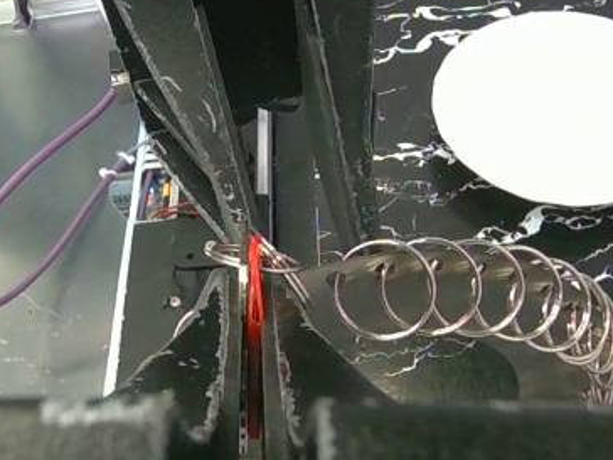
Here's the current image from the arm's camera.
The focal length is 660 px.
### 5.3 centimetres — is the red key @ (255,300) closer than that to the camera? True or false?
false

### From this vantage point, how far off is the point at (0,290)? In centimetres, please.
Measured from the camera, the point at (0,290) is 56.6 centimetres away.

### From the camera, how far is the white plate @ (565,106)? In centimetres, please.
Measured from the camera, the white plate @ (565,106) is 58.6 centimetres away.

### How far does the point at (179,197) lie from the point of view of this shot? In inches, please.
The camera is separated from the point at (179,197) by 23.3 inches.

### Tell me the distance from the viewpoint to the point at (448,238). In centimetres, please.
The estimated depth of the point at (448,238) from the camera is 55.0 centimetres.

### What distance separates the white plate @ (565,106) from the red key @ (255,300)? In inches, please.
A string stretched from the white plate @ (565,106) to the red key @ (255,300) would measure 21.1 inches.

